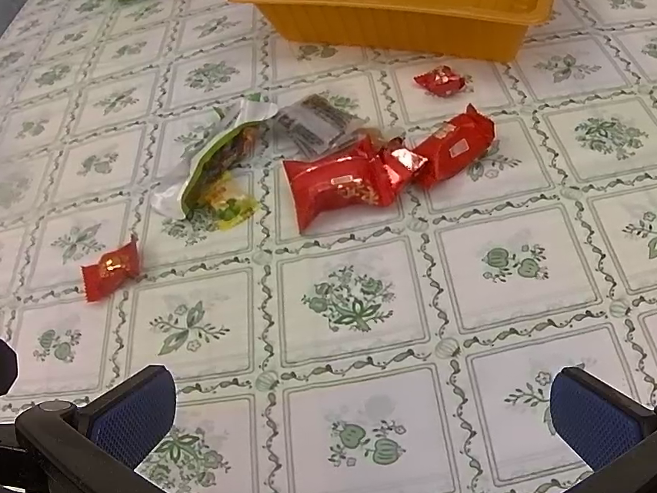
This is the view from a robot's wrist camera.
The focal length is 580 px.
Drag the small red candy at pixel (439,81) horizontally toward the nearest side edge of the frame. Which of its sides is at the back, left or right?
left
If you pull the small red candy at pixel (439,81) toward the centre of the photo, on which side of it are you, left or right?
left
